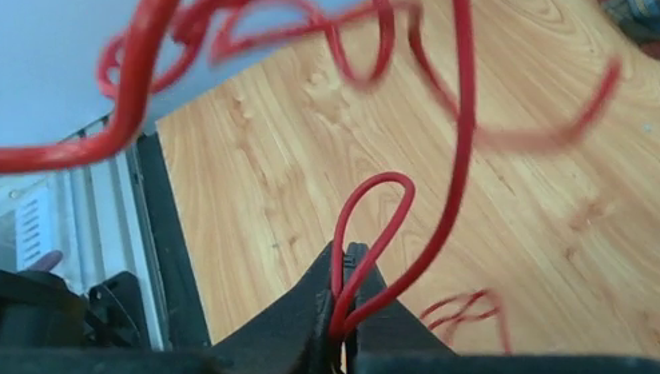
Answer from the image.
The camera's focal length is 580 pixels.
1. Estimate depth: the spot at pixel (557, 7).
483 millimetres
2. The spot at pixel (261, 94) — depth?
566 millimetres
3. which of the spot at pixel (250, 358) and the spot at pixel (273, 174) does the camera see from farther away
The spot at pixel (273, 174)
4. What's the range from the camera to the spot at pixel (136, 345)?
458 millimetres
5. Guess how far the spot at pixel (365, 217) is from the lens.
447 millimetres
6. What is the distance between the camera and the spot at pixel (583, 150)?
405 millimetres
